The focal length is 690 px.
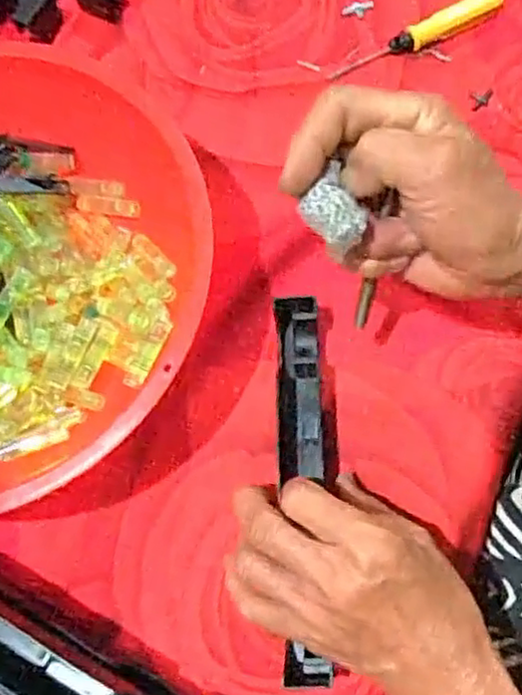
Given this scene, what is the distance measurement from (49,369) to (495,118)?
305mm

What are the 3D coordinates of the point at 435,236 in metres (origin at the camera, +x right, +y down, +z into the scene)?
(0.073, -0.046, 0.285)

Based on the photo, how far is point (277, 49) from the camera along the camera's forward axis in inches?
18.01

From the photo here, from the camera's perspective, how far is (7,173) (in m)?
0.41

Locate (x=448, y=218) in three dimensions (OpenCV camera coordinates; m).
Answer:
(0.076, -0.051, 0.276)

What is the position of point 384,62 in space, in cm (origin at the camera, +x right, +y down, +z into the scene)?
(8.1, -18.5, 45.4)

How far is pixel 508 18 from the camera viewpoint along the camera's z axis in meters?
0.46

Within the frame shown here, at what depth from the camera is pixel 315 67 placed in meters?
0.45

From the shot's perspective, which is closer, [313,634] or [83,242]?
[313,634]

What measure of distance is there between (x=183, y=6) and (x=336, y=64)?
0.11 m

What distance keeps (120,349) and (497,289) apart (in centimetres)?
19.9

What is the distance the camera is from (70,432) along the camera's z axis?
373 mm

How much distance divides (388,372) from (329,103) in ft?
0.51

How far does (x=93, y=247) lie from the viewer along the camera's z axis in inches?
16.16

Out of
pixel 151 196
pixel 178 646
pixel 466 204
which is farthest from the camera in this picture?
pixel 151 196

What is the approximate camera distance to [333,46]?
46.0 centimetres

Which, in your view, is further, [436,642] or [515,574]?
[515,574]

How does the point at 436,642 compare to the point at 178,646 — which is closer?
the point at 436,642

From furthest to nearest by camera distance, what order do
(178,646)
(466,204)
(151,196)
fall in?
(151,196) → (178,646) → (466,204)

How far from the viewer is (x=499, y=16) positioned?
456mm

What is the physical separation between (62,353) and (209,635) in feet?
0.56

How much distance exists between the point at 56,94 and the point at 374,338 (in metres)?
0.22

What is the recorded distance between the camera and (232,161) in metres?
0.43
